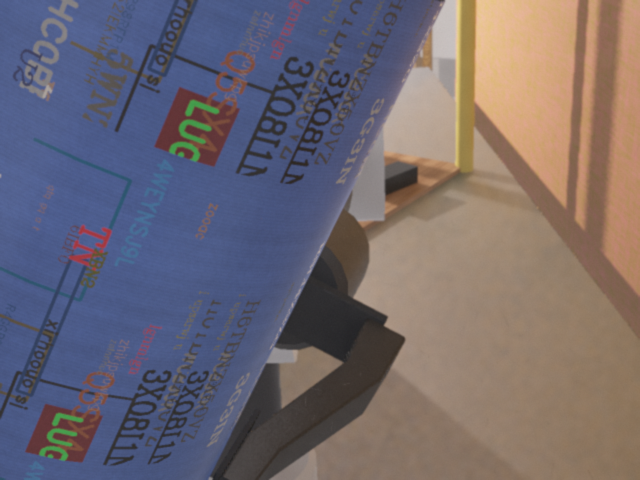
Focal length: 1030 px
Say the depth of the spot at pixel (446,39). [centimeters] Just the number. Answer: 285.8
need distance the spot at pixel (416,194) to the spot at pixel (261,453)
[centimeters] Just the number. Answer: 83.5
How long would a straight line from the spot at pixel (483,59) to the spot at pixel (130,213) be (centimeters)? Just the number. Answer: 129.7
Give me the range from the camera to the spot at pixel (397,172). [centimeters] Just the number. Answer: 107.0
How far away does the spot at pixel (416,194) sit from the point where this was shot (centimeters)? Just the number. Answer: 106.0
The spot at pixel (483,59) and the spot at pixel (147,420): which one is nearer to the camera? Answer: spot at pixel (147,420)
